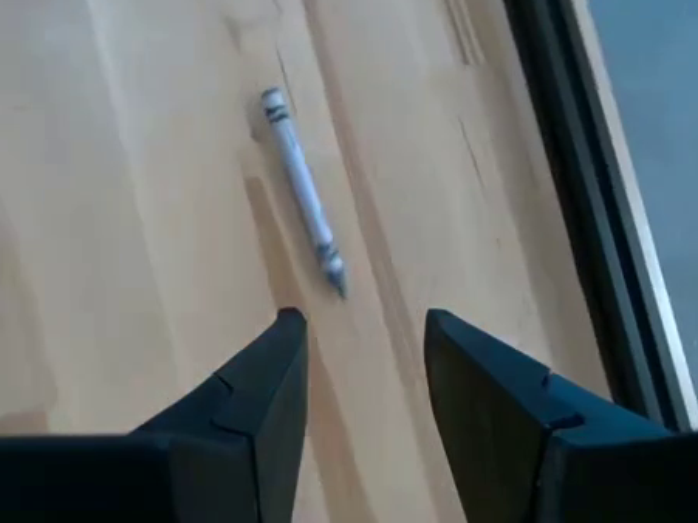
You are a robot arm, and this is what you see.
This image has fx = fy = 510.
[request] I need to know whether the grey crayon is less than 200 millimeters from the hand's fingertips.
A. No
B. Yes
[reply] B.
